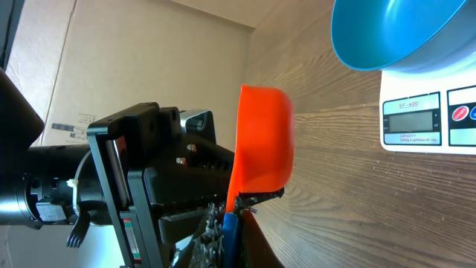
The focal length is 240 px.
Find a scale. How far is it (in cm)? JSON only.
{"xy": [428, 95], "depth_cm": 25.7}
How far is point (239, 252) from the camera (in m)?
0.07
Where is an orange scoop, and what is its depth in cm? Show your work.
Location: (265, 125)
Endpoints: (258, 192), (271, 88)
Size in the image = sqrt((271 - 258)^2 + (192 - 88)^2) = 105 px
Real size: about 4.6 cm
Depth = focal length * real size / size in the image = 240 * 4.6 / 105 = 10.5 cm
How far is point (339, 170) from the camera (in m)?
0.40
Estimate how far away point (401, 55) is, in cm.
27.5
